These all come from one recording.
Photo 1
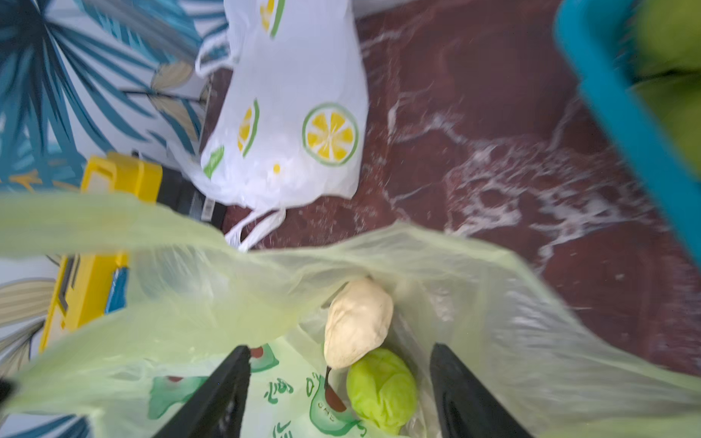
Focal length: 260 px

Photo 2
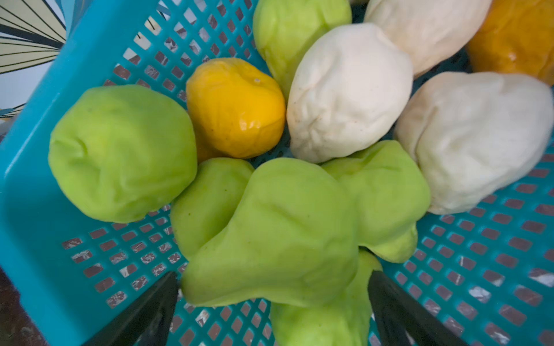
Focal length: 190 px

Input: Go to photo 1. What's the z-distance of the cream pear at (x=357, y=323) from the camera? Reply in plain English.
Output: It's roughly 25.8 centimetres from the lens.
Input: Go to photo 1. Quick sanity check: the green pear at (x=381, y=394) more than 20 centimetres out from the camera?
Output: yep
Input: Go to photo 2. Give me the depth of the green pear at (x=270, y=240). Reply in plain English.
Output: It's roughly 7.9 centimetres from the lens.
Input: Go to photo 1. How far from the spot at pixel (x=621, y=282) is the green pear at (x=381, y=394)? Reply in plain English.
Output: That's roughly 22.6 centimetres.
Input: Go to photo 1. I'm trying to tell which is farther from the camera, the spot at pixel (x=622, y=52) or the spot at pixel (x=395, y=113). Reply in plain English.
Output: It would be the spot at pixel (x=395, y=113).
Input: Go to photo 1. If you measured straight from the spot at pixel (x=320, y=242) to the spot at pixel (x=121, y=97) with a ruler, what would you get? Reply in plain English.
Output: roughly 52.6 centimetres
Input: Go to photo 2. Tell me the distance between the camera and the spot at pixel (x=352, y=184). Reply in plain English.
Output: Estimated at 11.6 centimetres.
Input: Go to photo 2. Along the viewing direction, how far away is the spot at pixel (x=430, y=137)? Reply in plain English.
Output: Somewhere near 11.4 centimetres.
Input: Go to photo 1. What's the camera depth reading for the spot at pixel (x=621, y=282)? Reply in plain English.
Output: 22.6 centimetres or so.
